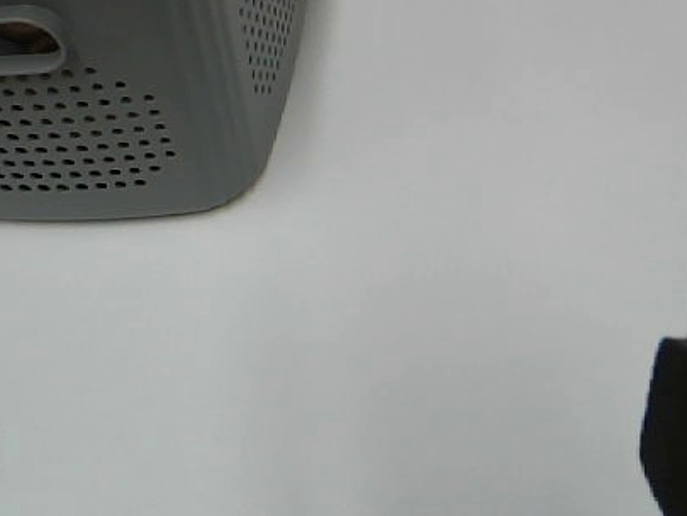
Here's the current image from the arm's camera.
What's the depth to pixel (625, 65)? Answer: ~507 mm
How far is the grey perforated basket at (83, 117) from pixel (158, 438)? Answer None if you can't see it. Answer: ~153 mm
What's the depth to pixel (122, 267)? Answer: ~448 mm
